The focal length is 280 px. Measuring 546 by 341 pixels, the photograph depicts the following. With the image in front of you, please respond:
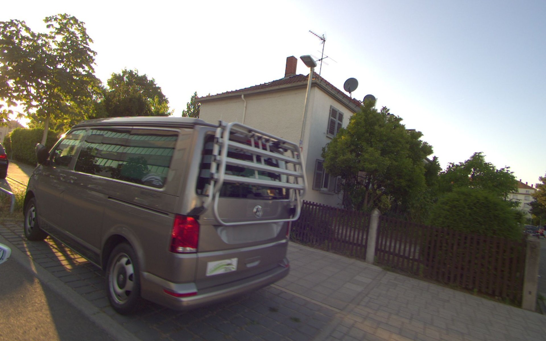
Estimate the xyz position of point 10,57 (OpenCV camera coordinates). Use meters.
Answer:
(-5.21, -2.29, 5.54)

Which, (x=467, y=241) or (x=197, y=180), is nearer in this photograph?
(x=197, y=180)

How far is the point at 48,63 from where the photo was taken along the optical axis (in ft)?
19.2

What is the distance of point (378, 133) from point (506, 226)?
17.6ft

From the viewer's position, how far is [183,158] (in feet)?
8.23

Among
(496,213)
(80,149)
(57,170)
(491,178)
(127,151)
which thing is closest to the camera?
(127,151)

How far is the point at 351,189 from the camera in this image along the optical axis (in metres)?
11.6

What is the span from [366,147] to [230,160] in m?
8.35

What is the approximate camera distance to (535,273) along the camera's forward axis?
4719 mm

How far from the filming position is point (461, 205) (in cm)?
552

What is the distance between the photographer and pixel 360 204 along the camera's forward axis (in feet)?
39.8

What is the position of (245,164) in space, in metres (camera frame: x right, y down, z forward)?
(-0.27, -0.12, 2.64)

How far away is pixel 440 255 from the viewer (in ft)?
18.3

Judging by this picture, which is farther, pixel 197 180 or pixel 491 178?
pixel 491 178

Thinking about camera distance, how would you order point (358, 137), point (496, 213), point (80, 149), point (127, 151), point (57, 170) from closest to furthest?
point (127, 151) < point (80, 149) < point (57, 170) < point (496, 213) < point (358, 137)

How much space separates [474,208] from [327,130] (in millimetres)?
8479

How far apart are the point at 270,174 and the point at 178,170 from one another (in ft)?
3.50

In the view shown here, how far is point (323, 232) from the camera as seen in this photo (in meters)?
7.00

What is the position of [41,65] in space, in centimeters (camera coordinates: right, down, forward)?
(-453, -211, 546)

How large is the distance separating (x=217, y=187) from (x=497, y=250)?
5.40 meters

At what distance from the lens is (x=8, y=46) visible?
549 centimetres

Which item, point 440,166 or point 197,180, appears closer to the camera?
point 197,180

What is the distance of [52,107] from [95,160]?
438 cm
